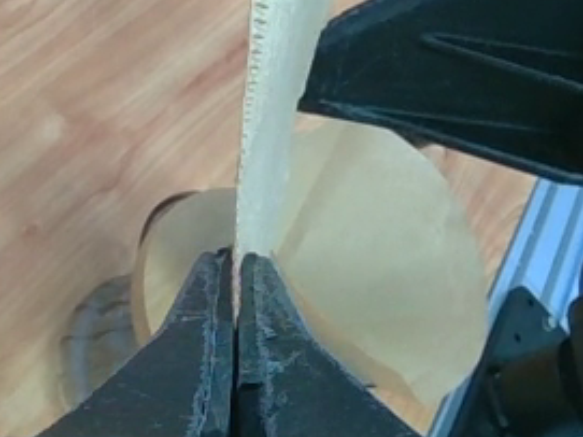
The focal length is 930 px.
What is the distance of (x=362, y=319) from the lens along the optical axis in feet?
1.07

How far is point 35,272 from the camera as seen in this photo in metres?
0.47

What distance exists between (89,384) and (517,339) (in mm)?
352

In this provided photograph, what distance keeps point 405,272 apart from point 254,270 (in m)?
0.22

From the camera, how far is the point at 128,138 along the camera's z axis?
1.766 feet

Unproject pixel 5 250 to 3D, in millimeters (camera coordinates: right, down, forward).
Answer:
(-143, 16, 459)

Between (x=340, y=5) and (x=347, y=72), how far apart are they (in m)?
0.54

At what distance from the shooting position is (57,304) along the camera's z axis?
1.525 feet

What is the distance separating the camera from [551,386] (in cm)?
59.5

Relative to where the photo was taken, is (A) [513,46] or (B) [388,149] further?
(B) [388,149]

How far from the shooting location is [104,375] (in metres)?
0.43

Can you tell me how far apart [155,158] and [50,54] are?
85 mm

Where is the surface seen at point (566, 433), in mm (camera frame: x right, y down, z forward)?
(170, 133, 596)

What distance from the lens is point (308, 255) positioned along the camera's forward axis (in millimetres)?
321

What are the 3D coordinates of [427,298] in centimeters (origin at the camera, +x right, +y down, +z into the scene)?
(5.0, 2.9, 35.1)

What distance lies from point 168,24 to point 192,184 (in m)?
0.12

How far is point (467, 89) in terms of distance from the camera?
8.53 inches

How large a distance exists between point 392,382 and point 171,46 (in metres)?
0.33

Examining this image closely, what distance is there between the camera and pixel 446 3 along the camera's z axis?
19.9 centimetres
